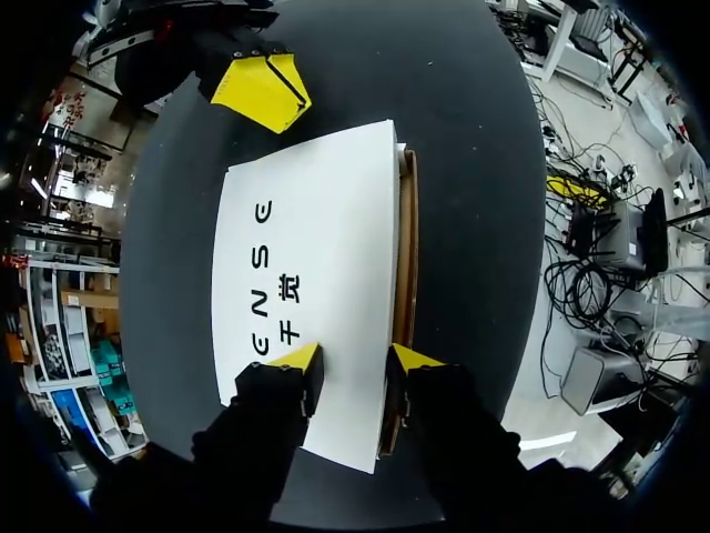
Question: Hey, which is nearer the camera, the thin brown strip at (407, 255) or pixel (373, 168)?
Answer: Pixel (373, 168) is the nearer one.

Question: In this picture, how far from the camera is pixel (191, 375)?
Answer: 21.3 centimeters.

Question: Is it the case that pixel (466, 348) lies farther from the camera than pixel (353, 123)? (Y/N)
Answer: N.

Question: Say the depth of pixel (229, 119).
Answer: 21.9 centimeters, roughly.

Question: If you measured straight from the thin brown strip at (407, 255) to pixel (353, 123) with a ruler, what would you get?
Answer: Looks like 12.2 centimeters.

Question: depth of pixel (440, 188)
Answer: Depth: 15.0 centimeters.

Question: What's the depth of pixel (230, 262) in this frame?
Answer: The depth is 13.7 centimeters.

